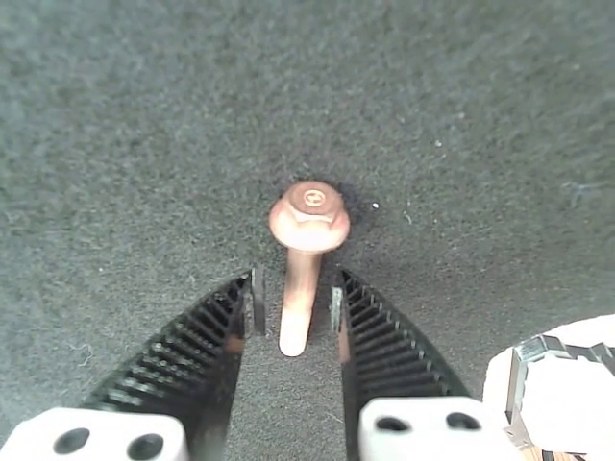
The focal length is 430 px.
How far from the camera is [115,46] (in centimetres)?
10.2

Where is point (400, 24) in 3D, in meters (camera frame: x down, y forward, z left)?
(-0.045, 0.096, -0.020)

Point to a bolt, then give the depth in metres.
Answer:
(303, 258), 0.122 metres

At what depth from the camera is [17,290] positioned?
6.24 inches

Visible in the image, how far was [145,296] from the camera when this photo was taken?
15.7 centimetres

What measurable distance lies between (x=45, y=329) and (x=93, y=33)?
12.4cm

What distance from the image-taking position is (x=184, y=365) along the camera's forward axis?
0.09 meters

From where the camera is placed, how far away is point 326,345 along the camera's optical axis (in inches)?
6.67

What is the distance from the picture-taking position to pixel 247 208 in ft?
0.43

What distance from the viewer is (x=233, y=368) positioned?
4.21 inches

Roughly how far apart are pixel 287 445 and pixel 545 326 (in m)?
0.14

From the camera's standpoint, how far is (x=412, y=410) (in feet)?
0.26

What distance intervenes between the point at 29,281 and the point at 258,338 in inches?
3.34

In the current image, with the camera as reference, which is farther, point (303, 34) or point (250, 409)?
point (250, 409)

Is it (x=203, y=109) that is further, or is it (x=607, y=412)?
(x=607, y=412)

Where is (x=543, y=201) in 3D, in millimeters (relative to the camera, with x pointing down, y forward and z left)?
(-9, 122, -66)

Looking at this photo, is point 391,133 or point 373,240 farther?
point 373,240

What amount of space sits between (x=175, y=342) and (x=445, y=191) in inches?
3.20
